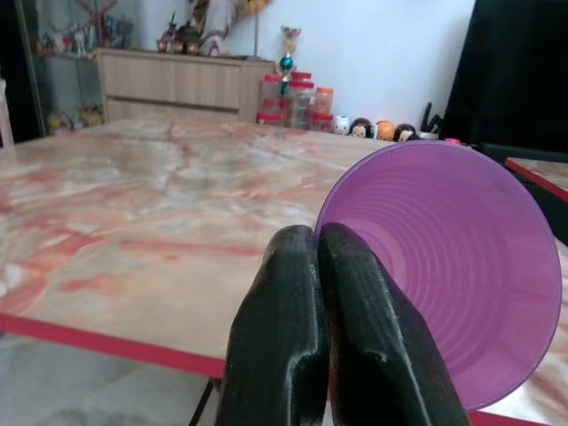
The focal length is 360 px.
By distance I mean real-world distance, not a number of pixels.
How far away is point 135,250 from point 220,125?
760mm

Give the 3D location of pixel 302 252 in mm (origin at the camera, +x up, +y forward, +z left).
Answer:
(-8, 75, -3)

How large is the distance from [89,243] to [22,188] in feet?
0.639

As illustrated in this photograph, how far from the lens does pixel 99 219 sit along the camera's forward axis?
16.01 inches

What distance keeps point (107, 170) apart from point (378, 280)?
583mm

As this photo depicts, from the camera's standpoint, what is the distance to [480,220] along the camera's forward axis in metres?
0.120

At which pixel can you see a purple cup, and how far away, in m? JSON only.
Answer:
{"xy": [444, 276], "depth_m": 0.135}

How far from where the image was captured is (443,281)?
0.442 ft

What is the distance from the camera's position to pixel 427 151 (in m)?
0.105

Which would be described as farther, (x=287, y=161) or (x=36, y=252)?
(x=287, y=161)

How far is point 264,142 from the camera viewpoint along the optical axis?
0.899 meters

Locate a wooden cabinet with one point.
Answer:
(178, 80)

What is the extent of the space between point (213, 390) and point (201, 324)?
88.4cm

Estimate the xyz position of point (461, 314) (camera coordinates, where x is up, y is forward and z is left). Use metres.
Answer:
(-0.035, 0.123, -0.060)

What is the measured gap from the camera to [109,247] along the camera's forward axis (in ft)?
1.164

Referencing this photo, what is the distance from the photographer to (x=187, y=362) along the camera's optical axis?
24.7 centimetres

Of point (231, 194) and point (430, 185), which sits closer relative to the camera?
point (430, 185)

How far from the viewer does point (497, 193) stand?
10.7 centimetres

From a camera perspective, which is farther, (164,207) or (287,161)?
(287,161)
